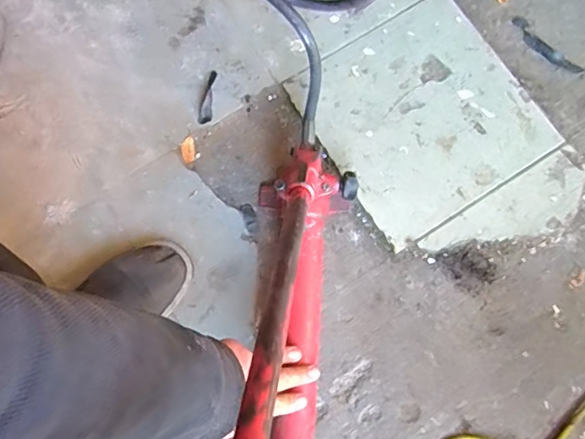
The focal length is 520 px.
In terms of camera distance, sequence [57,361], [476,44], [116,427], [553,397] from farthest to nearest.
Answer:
[476,44] → [553,397] → [116,427] → [57,361]

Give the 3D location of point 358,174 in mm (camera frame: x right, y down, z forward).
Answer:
(94, -64, 743)

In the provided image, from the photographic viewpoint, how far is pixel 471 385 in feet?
2.274

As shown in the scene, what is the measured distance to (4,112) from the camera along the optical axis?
76.2 centimetres

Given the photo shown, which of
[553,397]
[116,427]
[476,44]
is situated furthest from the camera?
[476,44]

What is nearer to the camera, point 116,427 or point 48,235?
point 116,427

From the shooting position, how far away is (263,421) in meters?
0.316

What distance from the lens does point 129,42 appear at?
2.589 ft

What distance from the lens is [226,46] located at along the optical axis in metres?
0.786

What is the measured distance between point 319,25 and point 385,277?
39.5cm

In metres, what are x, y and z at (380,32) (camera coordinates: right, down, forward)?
(0.135, -0.286, 0.791)

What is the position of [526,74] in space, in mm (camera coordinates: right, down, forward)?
(352, -218, 779)

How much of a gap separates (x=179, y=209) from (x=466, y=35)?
0.502 m

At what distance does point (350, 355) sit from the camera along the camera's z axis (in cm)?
70.5

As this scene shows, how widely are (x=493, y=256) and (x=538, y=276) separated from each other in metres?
0.066

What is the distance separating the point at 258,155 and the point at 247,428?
1.652 ft

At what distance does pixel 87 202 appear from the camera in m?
0.741

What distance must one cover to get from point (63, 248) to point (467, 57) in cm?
65.0

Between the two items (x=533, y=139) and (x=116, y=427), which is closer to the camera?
(x=116, y=427)

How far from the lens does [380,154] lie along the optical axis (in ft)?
2.463

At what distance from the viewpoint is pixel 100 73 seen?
77.8 cm

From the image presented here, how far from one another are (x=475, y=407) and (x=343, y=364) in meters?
0.183
